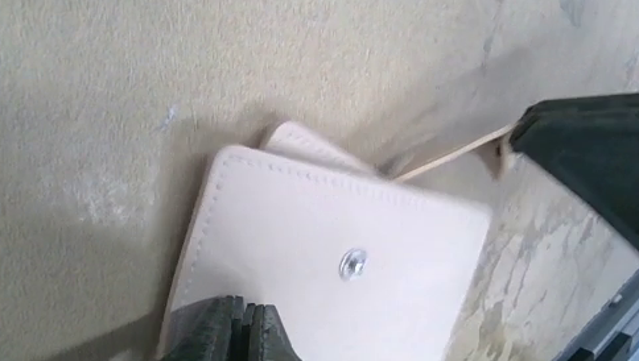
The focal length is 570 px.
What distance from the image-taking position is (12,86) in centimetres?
10.7

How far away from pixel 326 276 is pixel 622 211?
0.10 meters

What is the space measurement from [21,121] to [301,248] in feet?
0.26

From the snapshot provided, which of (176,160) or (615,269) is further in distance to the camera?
(615,269)

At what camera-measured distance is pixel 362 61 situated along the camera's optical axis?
0.599ft

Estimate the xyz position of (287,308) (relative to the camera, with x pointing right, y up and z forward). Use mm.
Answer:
(-10, -37, 162)

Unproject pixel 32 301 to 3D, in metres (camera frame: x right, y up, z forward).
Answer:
(-0.063, -0.026, 0.118)

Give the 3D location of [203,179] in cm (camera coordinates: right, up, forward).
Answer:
(-3.0, 0.0, 14.6)

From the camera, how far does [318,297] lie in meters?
0.17

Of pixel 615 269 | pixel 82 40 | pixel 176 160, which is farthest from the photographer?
pixel 615 269

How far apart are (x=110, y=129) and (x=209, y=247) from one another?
39 mm

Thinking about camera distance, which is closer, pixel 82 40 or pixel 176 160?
pixel 82 40

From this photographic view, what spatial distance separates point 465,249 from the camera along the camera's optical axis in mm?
195

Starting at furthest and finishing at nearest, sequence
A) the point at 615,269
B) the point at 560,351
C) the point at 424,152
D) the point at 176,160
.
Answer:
the point at 615,269 → the point at 560,351 → the point at 424,152 → the point at 176,160

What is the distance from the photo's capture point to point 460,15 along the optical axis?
0.22 m

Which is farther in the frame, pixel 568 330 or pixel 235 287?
pixel 568 330

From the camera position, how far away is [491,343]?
1.049 feet

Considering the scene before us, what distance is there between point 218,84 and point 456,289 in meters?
0.11

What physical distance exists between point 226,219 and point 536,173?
0.21 m

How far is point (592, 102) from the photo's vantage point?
0.597 ft

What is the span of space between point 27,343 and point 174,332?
3.7cm

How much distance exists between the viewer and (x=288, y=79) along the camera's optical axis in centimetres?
16.1

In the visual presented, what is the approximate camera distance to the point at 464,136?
0.791 feet
